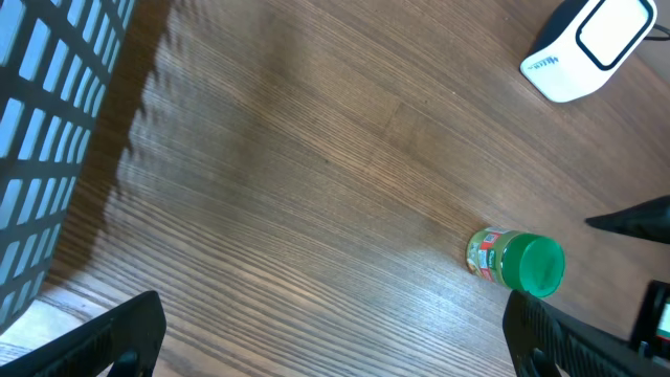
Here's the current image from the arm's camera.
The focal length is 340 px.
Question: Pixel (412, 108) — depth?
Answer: 39.6cm.

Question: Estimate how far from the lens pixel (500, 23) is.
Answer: 43.4cm.

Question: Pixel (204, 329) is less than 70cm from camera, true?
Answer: Yep.

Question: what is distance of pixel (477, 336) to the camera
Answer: 43.2cm.

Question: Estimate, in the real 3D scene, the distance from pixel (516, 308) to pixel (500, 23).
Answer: 45.4cm.

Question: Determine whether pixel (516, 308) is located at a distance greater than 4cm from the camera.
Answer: Yep.

